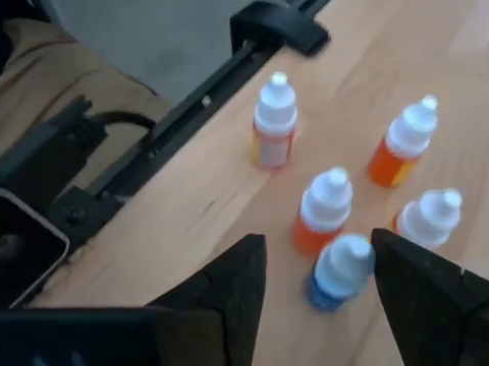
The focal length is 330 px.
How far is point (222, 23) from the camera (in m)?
1.542
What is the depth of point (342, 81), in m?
0.197
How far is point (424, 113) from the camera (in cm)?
12.8
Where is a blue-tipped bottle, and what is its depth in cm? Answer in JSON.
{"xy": [343, 268], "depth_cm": 9.8}
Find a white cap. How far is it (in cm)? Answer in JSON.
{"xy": [430, 218], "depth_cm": 10.9}
